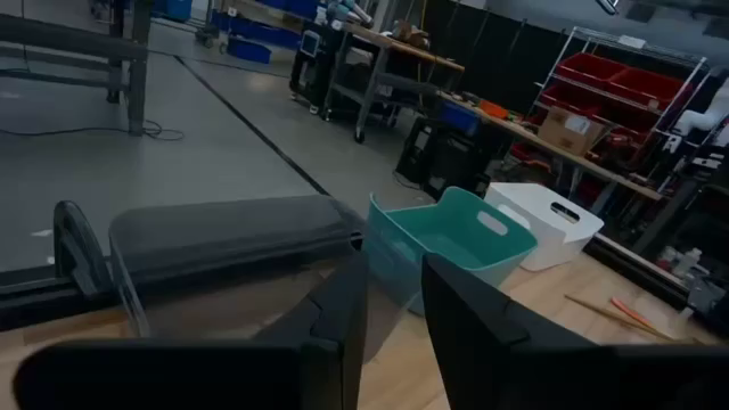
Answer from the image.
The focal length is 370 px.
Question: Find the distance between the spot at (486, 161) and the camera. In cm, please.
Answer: 320.1 cm, roughly.

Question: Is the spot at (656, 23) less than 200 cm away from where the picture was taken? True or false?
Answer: False.

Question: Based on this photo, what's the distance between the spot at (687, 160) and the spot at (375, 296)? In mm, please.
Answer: 2533 mm or so.

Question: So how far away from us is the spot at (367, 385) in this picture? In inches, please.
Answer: Looks like 11.2 in.

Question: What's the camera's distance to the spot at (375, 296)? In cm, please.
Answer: About 38.0 cm.

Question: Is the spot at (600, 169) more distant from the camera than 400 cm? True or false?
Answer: False.

